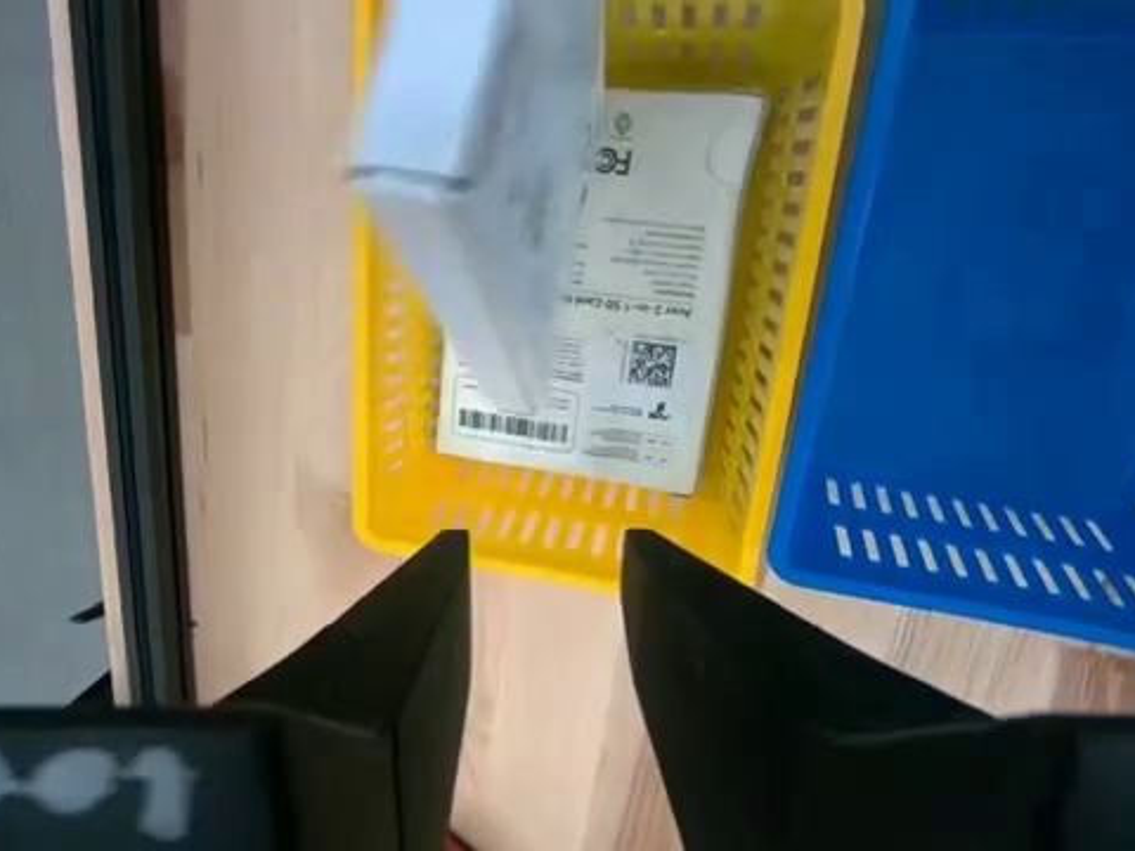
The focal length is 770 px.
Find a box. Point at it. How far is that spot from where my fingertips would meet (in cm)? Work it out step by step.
Where the fingertips would meet: pixel (554, 566), depth ≈ 11.0 cm
Box: pixel (611, 429), depth ≈ 23.6 cm
Ahead = object depth - fingertip depth = 23.6 - 11.0 = 12.6 cm
Right of the fingertips ≈ 2.9 cm
Down from the fingertips ≈ -2.0 cm
Total distance = √(ahead² + right² + down²) = √(12.6² + 2.9² + (-2.0)²) = 13.1 cm
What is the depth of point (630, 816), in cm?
30.5
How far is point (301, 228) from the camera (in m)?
0.265
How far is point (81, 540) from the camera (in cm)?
157.4
